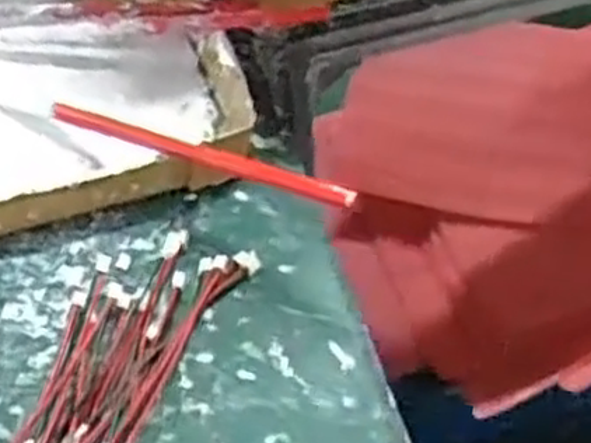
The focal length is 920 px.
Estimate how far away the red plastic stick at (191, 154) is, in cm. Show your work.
Edge pixels: (51, 110), (355, 200)
True size ≈ 16.5 cm
Size in the image = √((355 - 51)² + (200 - 110)²) = 317 px
Depth = focal length × true size / size in the image = 920 × 16.5 / 317 = 47.9 cm
